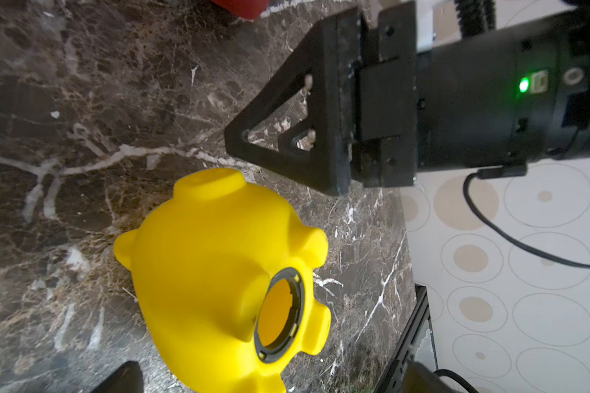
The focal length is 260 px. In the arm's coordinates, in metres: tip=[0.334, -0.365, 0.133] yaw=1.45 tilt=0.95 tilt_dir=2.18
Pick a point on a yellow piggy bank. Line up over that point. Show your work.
Yellow piggy bank: at (207, 276)
Going straight down, the gripper lands at: (230, 358)
Gap right in the picture ≈ -0.012 m
Gap up in the picture ≈ 0.033 m
Picture right, in the arm's axes = (cos(yaw), sin(yaw)) = (cos(1.45), sin(1.45)) = (0.121, 0.993)
Picture up, in the arm's axes = (-sin(yaw), cos(yaw)) = (-0.993, 0.121)
Move = gap right * picture right + gap up * picture up = -0.012 * (0.121, 0.993) + 0.033 * (-0.993, 0.121) = (-0.034, -0.008) m
New position = tip + move = (0.334, -0.365) + (-0.034, -0.008) = (0.300, -0.373) m
Distance to move = sqrt((-0.034)^2 + (-0.008)^2) = 0.035 m
Already lined up (within 0.02 m)? 0.035 >= 0.02, so no
